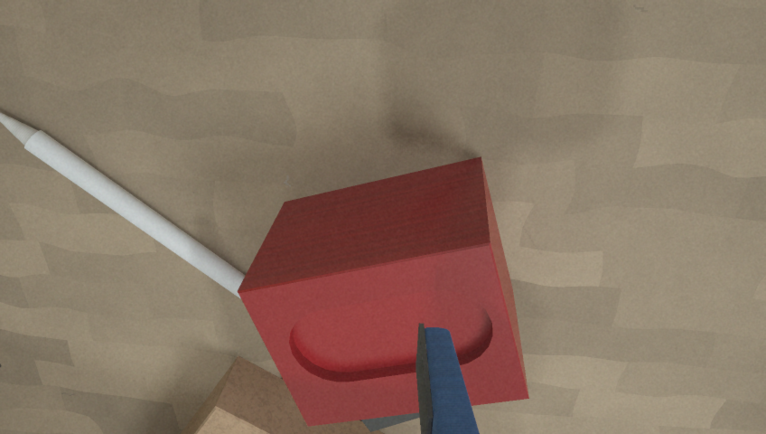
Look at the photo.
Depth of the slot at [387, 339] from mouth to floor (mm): 4
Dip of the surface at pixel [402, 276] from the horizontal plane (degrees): 0
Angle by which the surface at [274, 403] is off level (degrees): 90
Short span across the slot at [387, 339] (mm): 30
